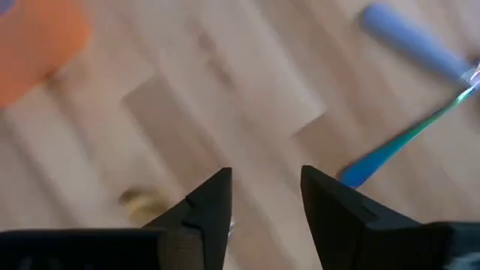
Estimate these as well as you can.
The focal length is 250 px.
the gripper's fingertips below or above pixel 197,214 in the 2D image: Above.
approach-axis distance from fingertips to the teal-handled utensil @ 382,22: 10.5 cm.
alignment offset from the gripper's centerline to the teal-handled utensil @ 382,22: Right: 9.3 cm; up: 7.2 cm.
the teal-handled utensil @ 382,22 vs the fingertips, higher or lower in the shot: Higher.
